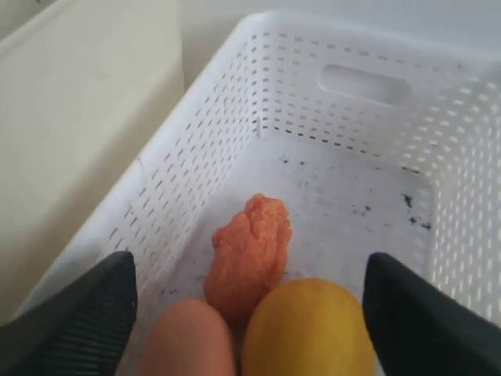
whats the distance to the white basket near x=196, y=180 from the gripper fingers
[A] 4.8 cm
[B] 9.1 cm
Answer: B
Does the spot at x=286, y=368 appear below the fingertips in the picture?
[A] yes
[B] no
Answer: A
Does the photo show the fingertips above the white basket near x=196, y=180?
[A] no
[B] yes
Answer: A
